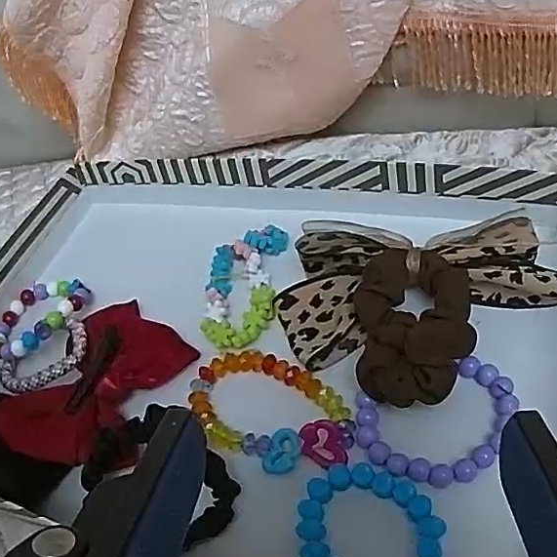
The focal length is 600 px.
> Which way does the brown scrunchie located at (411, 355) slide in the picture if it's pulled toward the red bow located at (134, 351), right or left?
Left.
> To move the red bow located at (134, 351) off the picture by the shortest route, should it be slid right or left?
Left.
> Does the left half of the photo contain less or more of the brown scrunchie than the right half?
Less.
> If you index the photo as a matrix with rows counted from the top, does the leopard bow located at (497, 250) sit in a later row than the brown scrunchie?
No.
